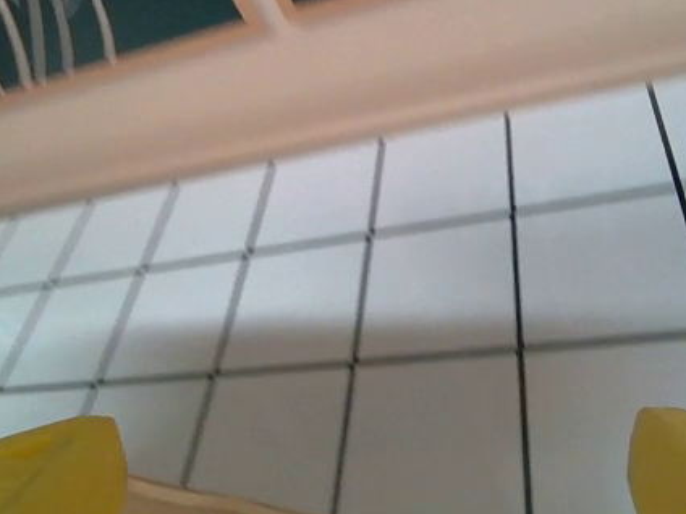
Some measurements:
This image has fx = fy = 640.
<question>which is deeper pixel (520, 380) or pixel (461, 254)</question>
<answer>pixel (461, 254)</answer>
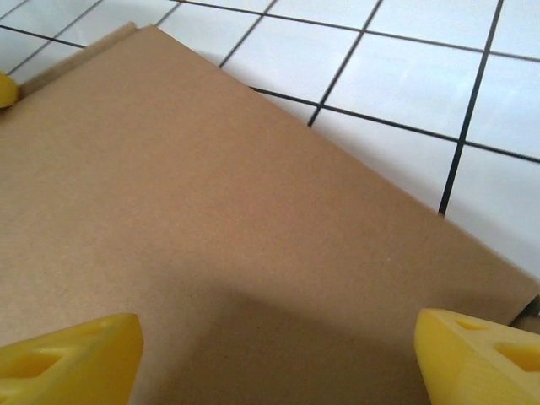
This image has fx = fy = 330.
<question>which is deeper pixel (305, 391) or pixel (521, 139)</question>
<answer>pixel (521, 139)</answer>
